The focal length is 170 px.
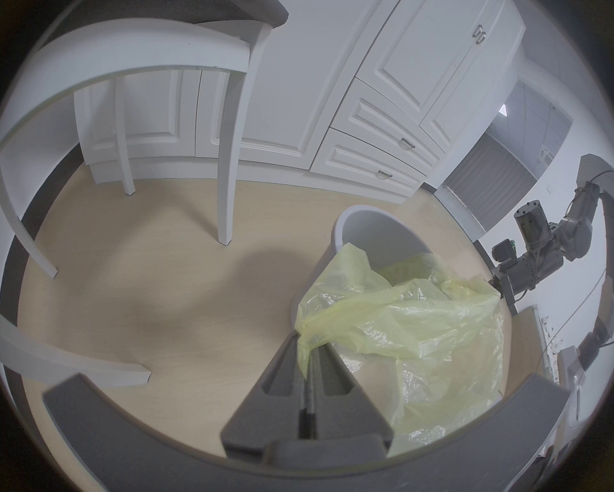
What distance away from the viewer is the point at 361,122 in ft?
1.586

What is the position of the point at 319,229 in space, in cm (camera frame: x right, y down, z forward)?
(4.2, -5.8, 54.9)

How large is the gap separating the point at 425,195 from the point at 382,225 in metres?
1.995

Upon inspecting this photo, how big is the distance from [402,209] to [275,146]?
35.58 inches

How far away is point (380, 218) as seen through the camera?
27.0cm

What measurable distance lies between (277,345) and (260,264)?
186 millimetres

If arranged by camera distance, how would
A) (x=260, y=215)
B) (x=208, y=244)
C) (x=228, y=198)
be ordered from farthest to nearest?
(x=260, y=215)
(x=208, y=244)
(x=228, y=198)

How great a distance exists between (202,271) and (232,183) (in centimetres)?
19.7

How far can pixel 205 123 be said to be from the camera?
346 millimetres

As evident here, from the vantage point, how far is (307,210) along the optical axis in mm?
590

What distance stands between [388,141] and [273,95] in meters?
0.488

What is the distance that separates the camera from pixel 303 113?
41.9 centimetres

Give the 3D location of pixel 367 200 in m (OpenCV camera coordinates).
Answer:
(0.325, -0.248, 0.846)

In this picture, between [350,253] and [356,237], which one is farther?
[356,237]

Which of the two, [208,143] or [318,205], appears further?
[318,205]

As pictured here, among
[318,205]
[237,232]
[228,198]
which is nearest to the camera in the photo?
[228,198]

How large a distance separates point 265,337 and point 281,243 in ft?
0.796

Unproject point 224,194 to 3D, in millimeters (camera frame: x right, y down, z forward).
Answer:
(-148, -94, 274)

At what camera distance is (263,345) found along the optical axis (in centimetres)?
28.3

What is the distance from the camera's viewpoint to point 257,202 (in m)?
0.516

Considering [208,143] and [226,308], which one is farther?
[208,143]

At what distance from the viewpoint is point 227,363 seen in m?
0.239

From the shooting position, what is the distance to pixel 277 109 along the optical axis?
38.5 centimetres
